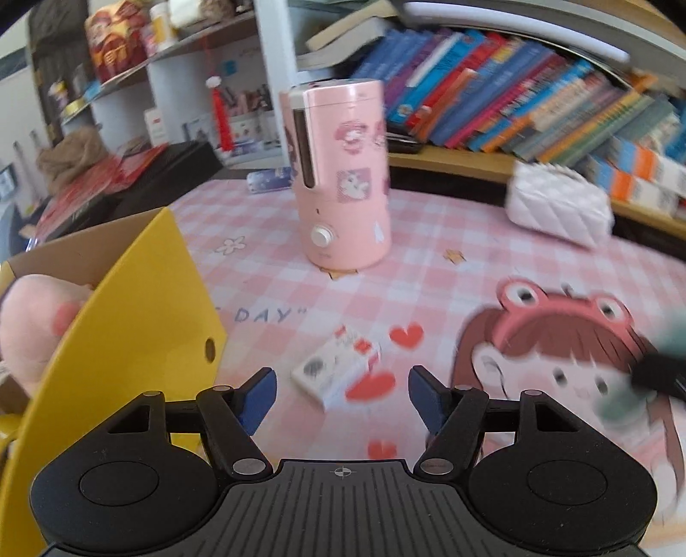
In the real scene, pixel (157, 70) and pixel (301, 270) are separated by 26 inches, point to point.
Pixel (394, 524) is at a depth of 2 inches.
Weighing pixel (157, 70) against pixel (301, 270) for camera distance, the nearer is pixel (301, 270).
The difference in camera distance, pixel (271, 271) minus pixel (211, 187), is -9 inches.
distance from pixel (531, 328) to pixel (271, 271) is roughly 9 inches
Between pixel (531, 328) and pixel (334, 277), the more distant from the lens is pixel (334, 277).
